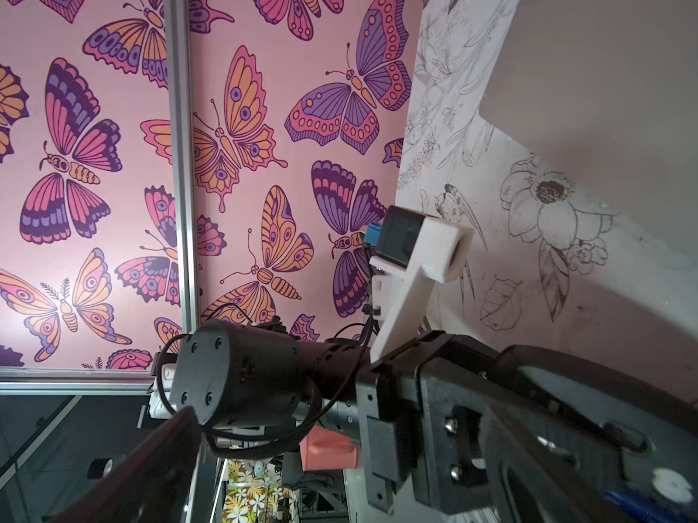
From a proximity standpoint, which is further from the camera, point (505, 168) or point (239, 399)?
point (505, 168)

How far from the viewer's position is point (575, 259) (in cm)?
18.8

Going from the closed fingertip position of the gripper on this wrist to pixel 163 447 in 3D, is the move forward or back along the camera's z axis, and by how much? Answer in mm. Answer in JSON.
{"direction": "back", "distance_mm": 19}

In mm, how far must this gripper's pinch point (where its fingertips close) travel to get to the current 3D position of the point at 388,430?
63

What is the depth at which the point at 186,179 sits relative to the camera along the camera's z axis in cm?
52.8

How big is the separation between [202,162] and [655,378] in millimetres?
629

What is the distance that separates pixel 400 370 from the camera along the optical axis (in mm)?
157

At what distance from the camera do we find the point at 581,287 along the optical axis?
184 mm

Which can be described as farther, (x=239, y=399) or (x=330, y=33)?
(x=330, y=33)

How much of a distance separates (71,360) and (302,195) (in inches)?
24.26

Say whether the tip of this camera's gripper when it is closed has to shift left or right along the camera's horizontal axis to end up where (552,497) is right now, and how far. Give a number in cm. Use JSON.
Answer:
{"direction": "right", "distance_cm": 4.8}

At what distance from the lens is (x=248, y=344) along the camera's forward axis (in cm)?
16.5

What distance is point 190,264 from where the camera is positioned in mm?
575

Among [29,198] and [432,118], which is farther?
[29,198]

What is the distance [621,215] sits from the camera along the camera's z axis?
16.3 cm

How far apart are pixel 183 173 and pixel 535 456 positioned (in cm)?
60.3

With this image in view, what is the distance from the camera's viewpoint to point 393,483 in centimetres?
15.2

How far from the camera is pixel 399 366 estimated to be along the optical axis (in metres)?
0.160

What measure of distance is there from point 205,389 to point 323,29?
57.3 centimetres

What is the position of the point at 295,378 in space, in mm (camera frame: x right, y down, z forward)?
(-35, 69, 188)

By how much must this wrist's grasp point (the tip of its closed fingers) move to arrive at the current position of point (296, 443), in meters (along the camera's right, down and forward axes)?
(-0.030, 0.055, 0.084)

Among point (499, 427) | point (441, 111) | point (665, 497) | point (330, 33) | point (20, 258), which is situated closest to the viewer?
point (499, 427)

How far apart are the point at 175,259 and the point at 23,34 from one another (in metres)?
0.412

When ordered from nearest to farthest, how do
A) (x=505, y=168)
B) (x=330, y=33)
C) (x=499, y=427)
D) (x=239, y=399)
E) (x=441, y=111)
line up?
(x=499, y=427) < (x=239, y=399) < (x=505, y=168) < (x=441, y=111) < (x=330, y=33)

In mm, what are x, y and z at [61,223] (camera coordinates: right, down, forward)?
(-559, -68, 548)

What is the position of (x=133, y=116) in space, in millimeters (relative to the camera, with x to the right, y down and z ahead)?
(-389, -244, 511)

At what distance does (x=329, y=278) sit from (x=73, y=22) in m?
0.606
